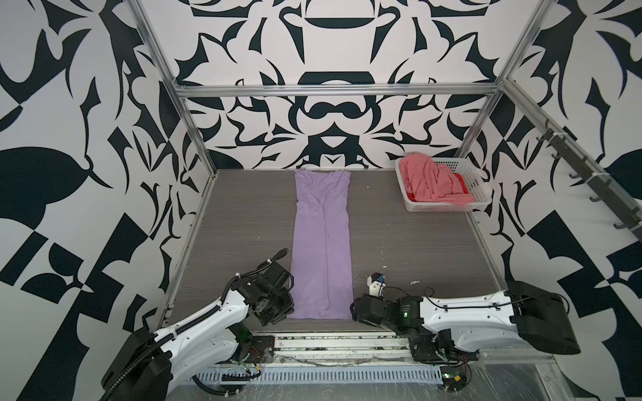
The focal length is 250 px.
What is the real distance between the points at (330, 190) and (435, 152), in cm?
53.8
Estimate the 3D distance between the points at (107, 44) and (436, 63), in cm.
100.5
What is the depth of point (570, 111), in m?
0.71
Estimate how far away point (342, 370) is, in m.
0.72
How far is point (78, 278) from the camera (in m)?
0.58
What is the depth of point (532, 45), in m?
0.82
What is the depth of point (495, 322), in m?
0.46
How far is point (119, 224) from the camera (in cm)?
70.7
